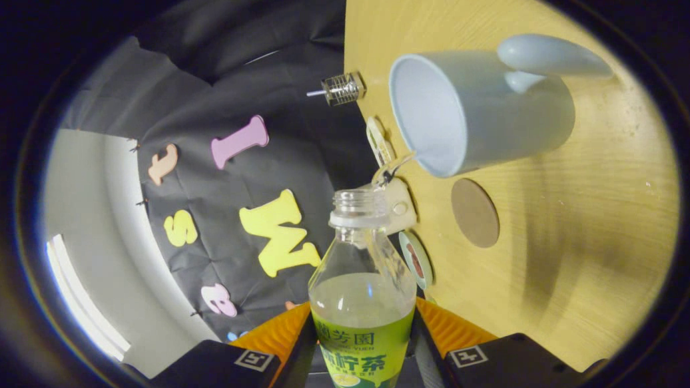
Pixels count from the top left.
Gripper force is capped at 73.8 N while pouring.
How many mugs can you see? One
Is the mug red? No
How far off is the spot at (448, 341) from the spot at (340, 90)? 595 millimetres
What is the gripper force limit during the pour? 73.8 N
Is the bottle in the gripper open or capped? Open
